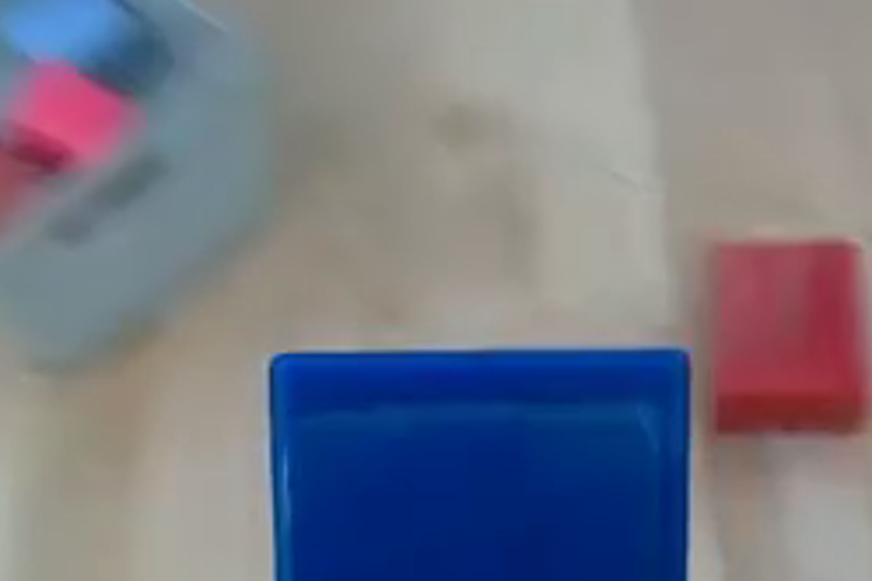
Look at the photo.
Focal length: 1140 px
Question: If a crop box centered on the red block at pixel x=789, y=348 were slid until it was centered on the blue block at pixel x=478, y=470, would it slide right or left?
Answer: Left

Question: Hit the red block at pixel x=789, y=348 sideways toward the farthest side edge of the frame. Which way is that, left or right?
Answer: Left

Question: After rotating the image 180 degrees, would the blue block at pixel x=478, y=470 be shown lower than the red block at pixel x=789, y=348?
Answer: No

